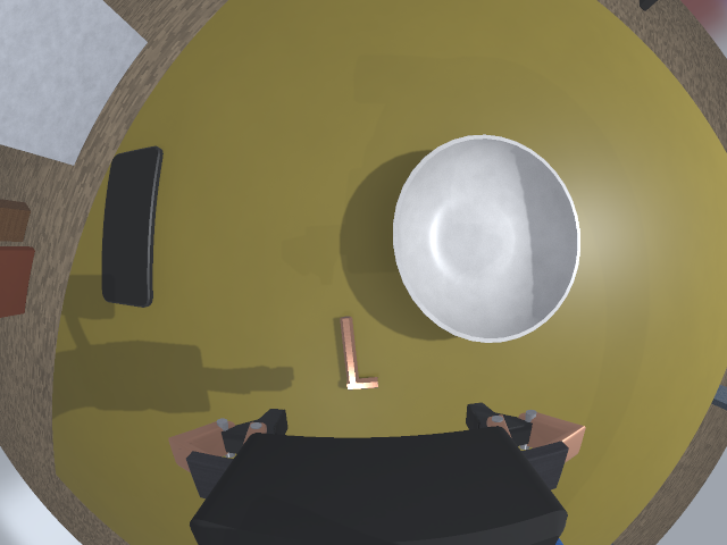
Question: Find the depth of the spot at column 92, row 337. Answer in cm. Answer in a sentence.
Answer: In this image, the depth of the spot at column 92, row 337 is roughly 23.4 cm.

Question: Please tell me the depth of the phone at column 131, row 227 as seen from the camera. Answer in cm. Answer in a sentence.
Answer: The estimated depth of the phone at column 131, row 227 from the camera is 21.9 cm.

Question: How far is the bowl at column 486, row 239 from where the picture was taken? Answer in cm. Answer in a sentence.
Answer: The bowl at column 486, row 239 lies at roughly 21.7 cm from the camera.

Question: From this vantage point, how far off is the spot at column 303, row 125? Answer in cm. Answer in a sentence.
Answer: The z-distance from the camera to the spot at column 303, row 125 is 22.0 cm.

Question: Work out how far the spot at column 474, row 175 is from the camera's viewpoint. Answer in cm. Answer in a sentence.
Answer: From the lens, the spot at column 474, row 175 is about 21.0 cm away.

